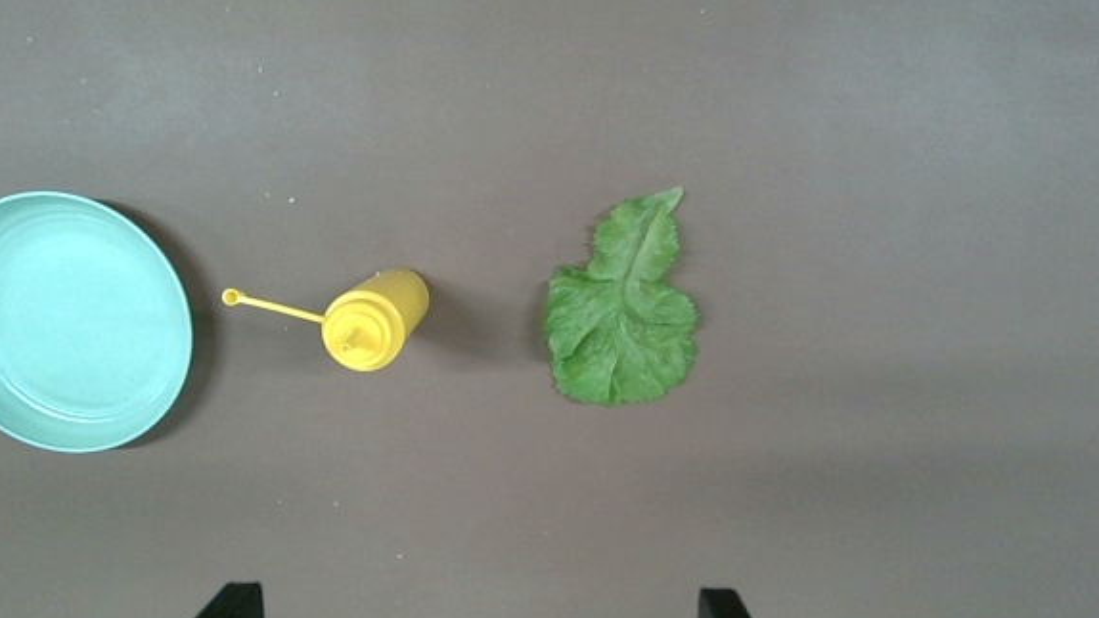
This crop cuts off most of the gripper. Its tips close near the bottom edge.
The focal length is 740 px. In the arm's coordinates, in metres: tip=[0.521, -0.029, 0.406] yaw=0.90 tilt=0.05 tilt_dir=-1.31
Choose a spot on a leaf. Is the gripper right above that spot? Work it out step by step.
Leaf: pixel (619, 324)
Going straight down, the gripper lands at: (534, 329)
Gap right in the image ≈ 0.063 m
Gap up in the image ≈ 0.004 m
Image right, in the arm's axes = (cos(yaw), sin(yaw)) = (cos(0.90), sin(0.90)) = (0.622, 0.783)
Image up, in the arm's axes = (-sin(yaw), cos(yaw)) = (-0.783, 0.622)
Move = gap right × image right + gap up × image up = 0.063 × (0.622, 0.783) + 0.004 × (-0.783, 0.622) = (0.036, 0.052) m
Goal = tip + move = (0.521, -0.029) + (0.036, 0.052) = (0.557, 0.023) m
Length of the move = √(0.036² + 0.052²) = 0.063 m
Lined up (within 0.02 m)? 0.063 ≥ 0.02, so no
